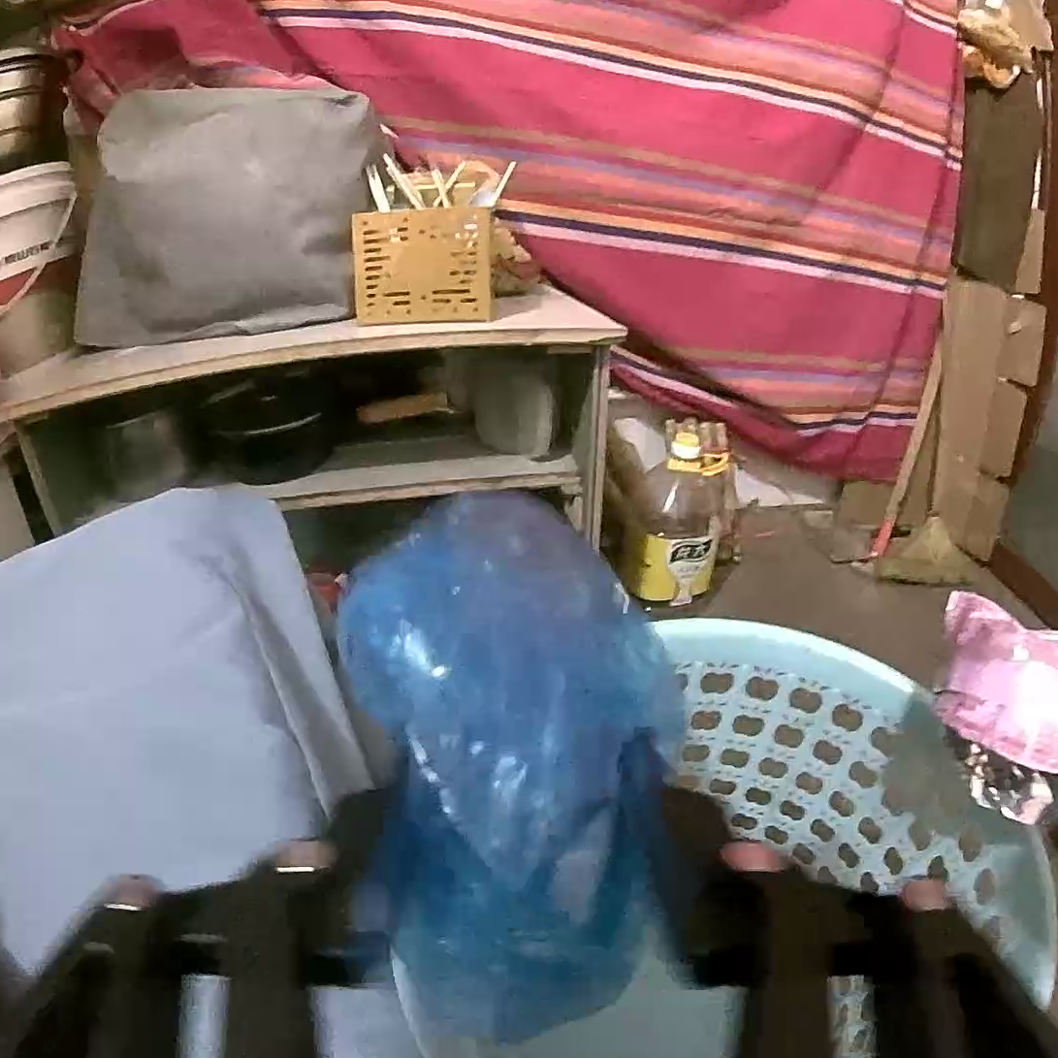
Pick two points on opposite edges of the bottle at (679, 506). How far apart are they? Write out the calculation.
Actual size ≈ 30.4 cm
Opposite edges: (660, 601), (695, 428)
Size in the image = √((695 − 660)² + (601 − 428)²) = 177 px
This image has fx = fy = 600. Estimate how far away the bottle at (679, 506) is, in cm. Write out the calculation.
Depth = focal length × actual size / size in the image = 600 × 30.4 / 177 = 103.1 cm
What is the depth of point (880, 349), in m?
1.075
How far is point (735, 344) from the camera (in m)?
1.015
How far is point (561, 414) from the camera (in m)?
0.730
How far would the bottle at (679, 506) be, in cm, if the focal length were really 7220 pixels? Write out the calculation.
Depth = focal length × actual size / size in the image = 7220 × 30.4 / 177 = 1240.0 cm
